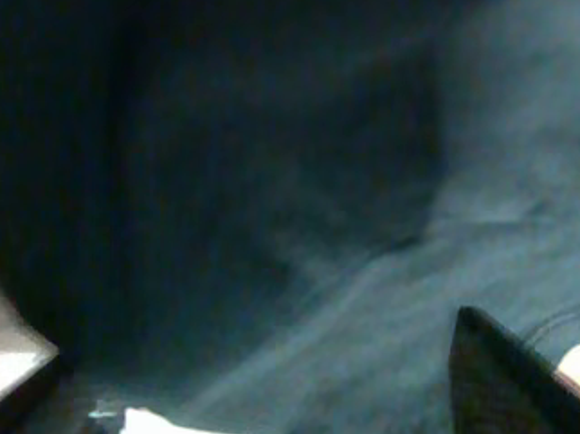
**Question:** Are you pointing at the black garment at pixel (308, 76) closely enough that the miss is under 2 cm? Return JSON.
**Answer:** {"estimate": false}

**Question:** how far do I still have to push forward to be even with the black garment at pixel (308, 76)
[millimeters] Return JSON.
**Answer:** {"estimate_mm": 7}

